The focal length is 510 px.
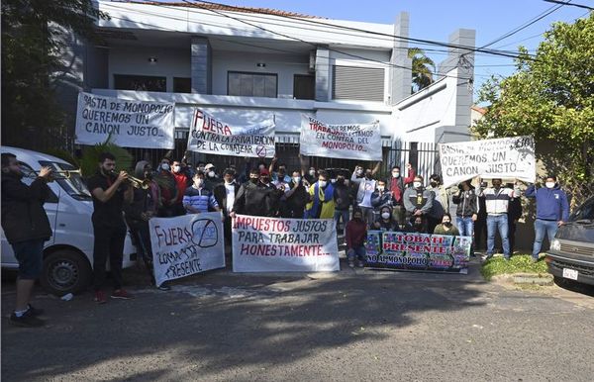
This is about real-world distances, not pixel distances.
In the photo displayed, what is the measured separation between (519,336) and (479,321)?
0.67 meters

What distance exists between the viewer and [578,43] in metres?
10.2

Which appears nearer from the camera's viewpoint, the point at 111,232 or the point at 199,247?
the point at 111,232

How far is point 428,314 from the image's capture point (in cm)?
667

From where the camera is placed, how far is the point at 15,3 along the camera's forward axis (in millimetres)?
11172

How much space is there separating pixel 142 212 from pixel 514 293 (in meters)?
6.14

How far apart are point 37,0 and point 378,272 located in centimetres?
957

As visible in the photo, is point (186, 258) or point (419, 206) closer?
point (186, 258)

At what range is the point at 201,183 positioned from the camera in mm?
9352

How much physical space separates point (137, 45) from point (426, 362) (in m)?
19.5

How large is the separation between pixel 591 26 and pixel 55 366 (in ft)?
36.0

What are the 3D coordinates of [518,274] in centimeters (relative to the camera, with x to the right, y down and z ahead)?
(399, 151, 914)

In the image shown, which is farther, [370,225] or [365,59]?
[365,59]

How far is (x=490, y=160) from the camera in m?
10.8

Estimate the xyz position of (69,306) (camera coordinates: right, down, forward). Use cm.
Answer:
(-289, 147, 645)

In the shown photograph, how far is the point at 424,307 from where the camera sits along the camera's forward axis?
7.03 metres

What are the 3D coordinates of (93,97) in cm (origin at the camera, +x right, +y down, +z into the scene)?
(-420, -193, 1048)

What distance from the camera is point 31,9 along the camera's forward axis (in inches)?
462

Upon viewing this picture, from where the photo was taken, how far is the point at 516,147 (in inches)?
415

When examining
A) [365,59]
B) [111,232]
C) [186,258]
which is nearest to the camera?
[111,232]

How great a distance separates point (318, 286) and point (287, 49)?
595 inches

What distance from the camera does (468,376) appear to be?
4547 mm

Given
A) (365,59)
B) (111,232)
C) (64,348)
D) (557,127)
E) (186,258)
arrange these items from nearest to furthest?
(64,348) → (111,232) → (186,258) → (557,127) → (365,59)
